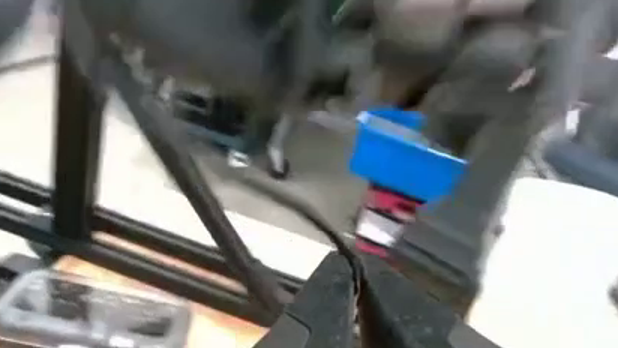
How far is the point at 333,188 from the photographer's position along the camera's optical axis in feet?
8.11

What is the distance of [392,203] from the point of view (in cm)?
202.2

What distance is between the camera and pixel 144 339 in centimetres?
39.7

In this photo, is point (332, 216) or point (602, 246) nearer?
point (602, 246)

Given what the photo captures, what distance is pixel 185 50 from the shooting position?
0.12 meters

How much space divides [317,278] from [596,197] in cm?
179.8

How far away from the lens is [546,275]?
149.8cm

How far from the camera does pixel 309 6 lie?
0.12 m

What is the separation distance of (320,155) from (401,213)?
885 millimetres

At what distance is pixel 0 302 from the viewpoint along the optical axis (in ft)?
1.28

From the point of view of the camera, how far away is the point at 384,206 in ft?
6.70

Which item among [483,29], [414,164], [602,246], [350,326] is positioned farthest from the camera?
[414,164]

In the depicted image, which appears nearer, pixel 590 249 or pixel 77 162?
pixel 77 162

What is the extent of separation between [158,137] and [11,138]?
2067mm

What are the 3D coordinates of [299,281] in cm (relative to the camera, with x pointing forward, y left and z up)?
(53.3, 1.1, -11.9)

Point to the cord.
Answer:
(341,242)

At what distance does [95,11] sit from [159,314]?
1.168ft

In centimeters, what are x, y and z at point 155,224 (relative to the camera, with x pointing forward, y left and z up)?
(57.6, 18.3, -6.0)
